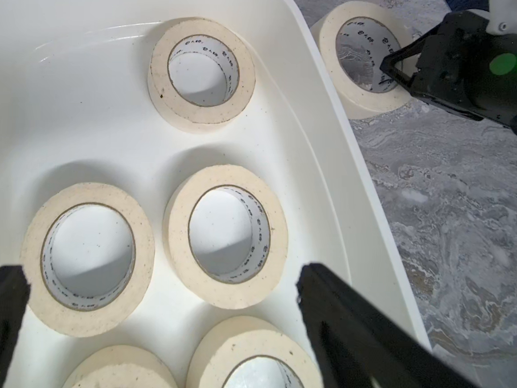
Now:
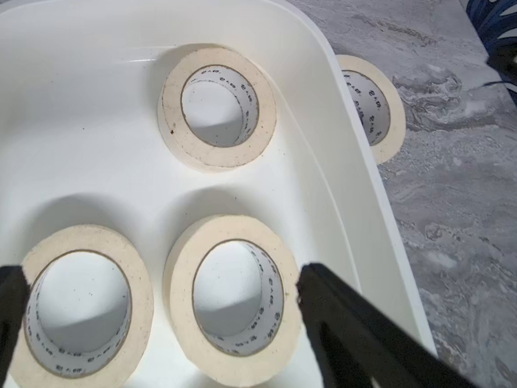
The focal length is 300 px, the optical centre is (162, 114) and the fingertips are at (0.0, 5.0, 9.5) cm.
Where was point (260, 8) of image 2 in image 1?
out of view
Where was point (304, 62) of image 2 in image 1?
[278, 28]
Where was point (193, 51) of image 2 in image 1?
[176, 23]
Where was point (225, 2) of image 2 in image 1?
out of view
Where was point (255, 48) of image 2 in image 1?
[233, 18]
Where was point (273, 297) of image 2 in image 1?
[262, 235]
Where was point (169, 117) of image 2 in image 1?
[158, 83]
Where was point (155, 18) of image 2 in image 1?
out of view
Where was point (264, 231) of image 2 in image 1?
[250, 177]
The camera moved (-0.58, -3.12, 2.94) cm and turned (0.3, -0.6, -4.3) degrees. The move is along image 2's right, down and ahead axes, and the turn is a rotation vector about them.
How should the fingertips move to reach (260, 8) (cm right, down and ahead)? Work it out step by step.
Match in image 1: out of view, so can't triangulate
Estimated depth ≈ 28.0 cm
Right of the camera ≈ 9.2 cm
Down from the camera ≈ -9.2 cm
From the fingertips = (right, down, depth) - fingertips = (9.2, -9.2, 28.0) - (0.0, 5.0, 9.5) = (9.2, -14.2, 18.5) cm
Is that point where the fingertips would close? no
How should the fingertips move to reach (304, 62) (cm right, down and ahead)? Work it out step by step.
Match in image 1: (278, 28)
Lens distortion: small, but non-square pixels can throw off triangulation
Estimated depth ≈ 28.9 cm
Right of the camera ≈ 13.8 cm
Down from the camera ≈ -4.6 cm
From the fingertips = (right, down, depth) - fingertips = (13.8, -4.6, 28.9) - (0.0, 5.0, 9.5) = (13.8, -9.6, 19.4) cm
Is that point where the fingertips would close? no
